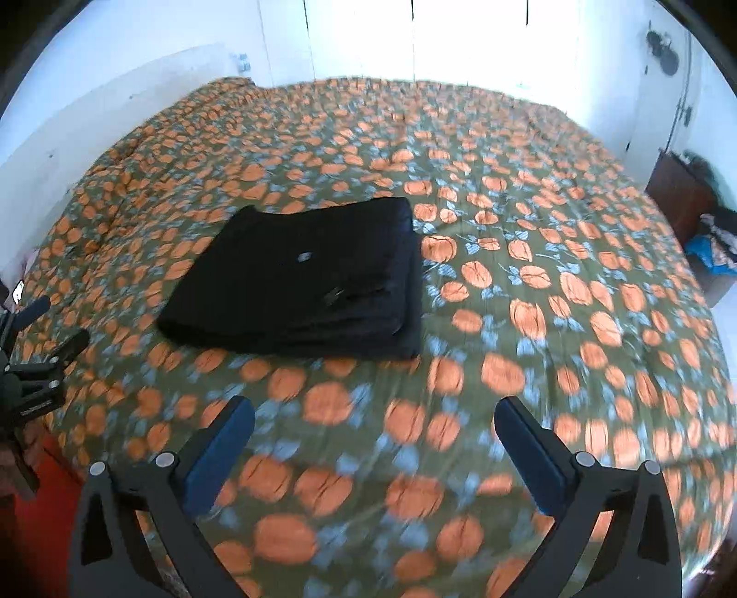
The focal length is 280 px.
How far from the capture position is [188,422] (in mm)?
233

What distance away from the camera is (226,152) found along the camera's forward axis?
654 millimetres

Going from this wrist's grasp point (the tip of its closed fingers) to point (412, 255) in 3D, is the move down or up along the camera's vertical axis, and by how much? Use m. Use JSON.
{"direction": "up", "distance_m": 0.107}

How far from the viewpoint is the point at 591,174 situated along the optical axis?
1.601 feet

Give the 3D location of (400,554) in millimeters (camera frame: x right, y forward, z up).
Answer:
(21, 161, -185)

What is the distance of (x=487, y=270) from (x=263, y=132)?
83.3 centimetres

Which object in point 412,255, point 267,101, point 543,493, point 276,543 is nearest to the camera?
point 543,493

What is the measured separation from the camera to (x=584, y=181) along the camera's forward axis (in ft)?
1.524

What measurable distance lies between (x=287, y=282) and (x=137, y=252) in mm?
439

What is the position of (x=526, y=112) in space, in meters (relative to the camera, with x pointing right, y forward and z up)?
(0.619, 0.797, 0.822)

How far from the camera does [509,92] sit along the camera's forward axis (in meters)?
1.302

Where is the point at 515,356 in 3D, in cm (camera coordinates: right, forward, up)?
(14.4, 26.0, -4.1)

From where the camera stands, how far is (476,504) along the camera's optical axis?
0.183 metres

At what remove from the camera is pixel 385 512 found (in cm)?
18.6

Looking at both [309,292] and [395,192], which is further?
[395,192]

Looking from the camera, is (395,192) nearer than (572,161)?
Yes

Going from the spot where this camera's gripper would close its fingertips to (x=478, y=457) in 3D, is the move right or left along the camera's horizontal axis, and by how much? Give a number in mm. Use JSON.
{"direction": "right", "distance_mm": 89}

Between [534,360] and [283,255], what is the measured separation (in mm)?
306

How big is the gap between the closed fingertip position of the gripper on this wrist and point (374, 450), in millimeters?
117

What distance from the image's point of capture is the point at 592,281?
308 millimetres

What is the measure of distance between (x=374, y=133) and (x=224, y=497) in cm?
77.0

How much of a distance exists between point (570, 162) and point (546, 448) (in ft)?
2.540

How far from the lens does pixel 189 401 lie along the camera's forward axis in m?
0.247

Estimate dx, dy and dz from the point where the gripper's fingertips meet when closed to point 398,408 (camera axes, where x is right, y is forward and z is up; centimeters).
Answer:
(2.1, 11.0, -4.4)

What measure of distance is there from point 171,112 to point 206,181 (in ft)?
2.308

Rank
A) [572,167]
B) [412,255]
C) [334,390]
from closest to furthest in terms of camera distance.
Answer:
[334,390], [412,255], [572,167]

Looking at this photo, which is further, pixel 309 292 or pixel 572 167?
pixel 572 167
